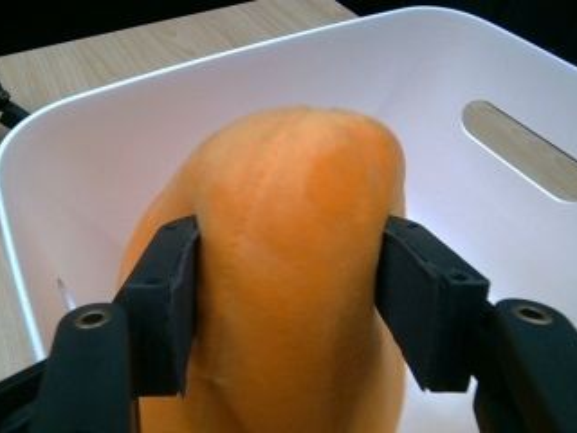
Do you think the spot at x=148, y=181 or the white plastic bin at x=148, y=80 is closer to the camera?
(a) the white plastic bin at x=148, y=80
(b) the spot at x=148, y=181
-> a
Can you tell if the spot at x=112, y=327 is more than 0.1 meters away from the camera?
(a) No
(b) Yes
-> a
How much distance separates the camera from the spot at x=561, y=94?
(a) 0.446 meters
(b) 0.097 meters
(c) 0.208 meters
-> c
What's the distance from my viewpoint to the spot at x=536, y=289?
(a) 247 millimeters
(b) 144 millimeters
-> a
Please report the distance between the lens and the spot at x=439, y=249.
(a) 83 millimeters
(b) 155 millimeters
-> a
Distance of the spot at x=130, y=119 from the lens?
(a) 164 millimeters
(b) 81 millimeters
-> a
